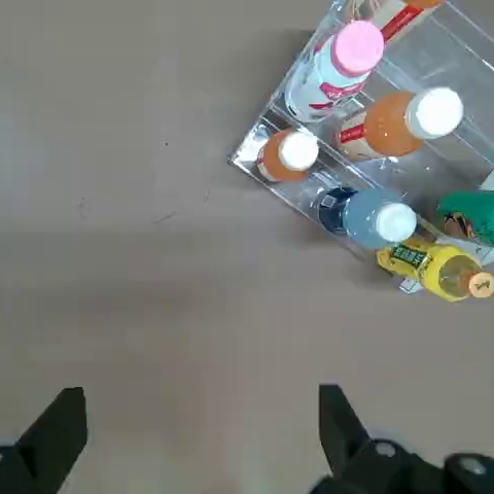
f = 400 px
For the fingers to point straight at the drink at [394, 128], how much horizontal and vertical travel is needed in centimetres? No need to be exact. Answer in a sentence.
In the wrist camera view, aligning the jaws with the drink at [394, 128] takes a move of 16 centimetres to the right and 14 centimetres up.
How much approach distance remains between the fingertips and the drink at [394, 128] in centimetres? No need to be exact. Answer in a sentence.
The remaining forward travel before the fingers are even with the drink at [394, 128] is 22 centimetres.
